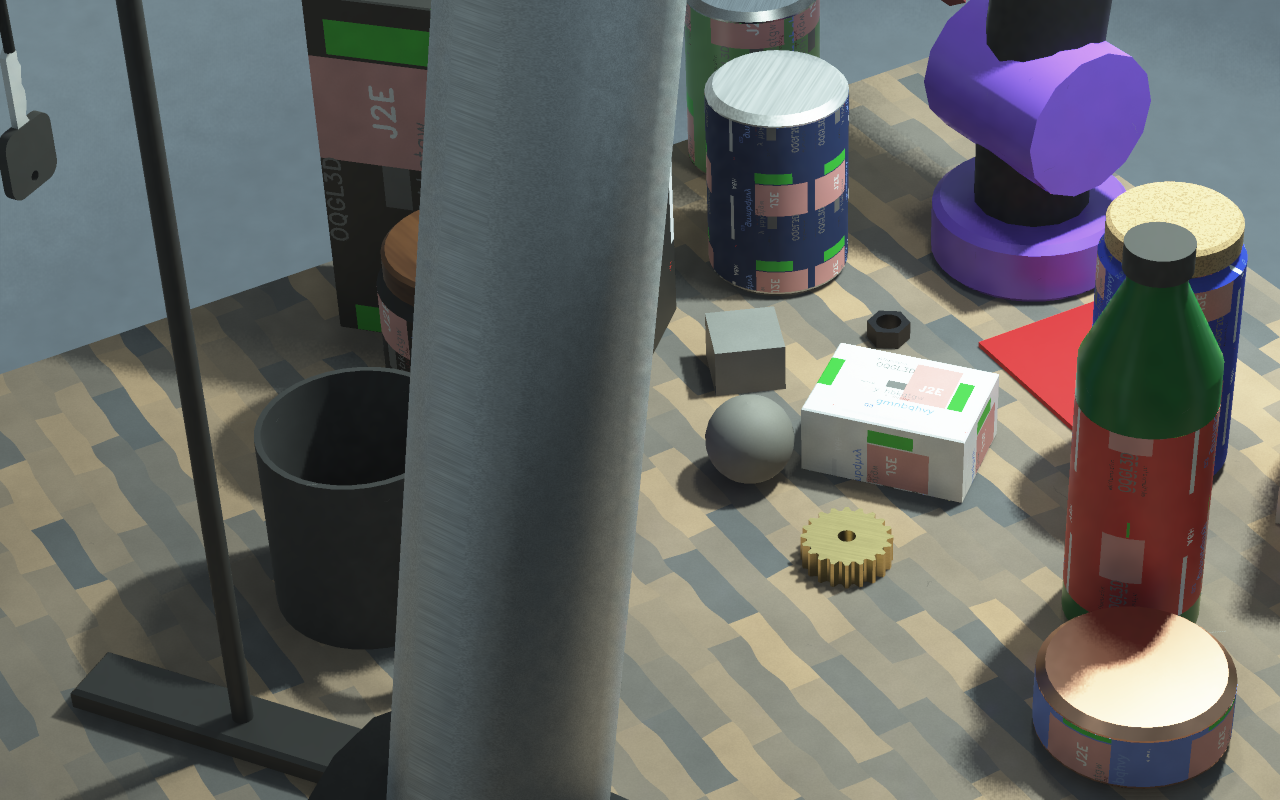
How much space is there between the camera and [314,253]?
10.652 ft

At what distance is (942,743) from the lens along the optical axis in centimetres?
124.9

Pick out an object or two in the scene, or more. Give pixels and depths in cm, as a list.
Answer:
- ball (749,438): 137.1 cm
- mug (336,524): 126.9 cm

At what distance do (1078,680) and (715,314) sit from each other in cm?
32.7

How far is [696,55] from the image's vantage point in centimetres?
157.8

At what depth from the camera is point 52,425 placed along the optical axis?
4.783 feet

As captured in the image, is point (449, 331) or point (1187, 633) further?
point (1187, 633)

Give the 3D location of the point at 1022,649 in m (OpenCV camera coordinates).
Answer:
(0.171, 0.111, 1.296)

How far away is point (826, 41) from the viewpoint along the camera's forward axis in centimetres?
358.8

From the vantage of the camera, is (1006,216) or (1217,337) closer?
(1217,337)

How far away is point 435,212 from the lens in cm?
88.1

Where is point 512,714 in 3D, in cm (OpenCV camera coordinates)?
(-4.1, 10.1, 93.7)

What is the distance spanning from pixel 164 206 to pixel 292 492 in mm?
205

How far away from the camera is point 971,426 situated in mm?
1368

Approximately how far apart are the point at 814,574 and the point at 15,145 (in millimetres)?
477

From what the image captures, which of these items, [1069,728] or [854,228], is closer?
[1069,728]

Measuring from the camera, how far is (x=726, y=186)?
1495mm

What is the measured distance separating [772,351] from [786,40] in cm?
20.3
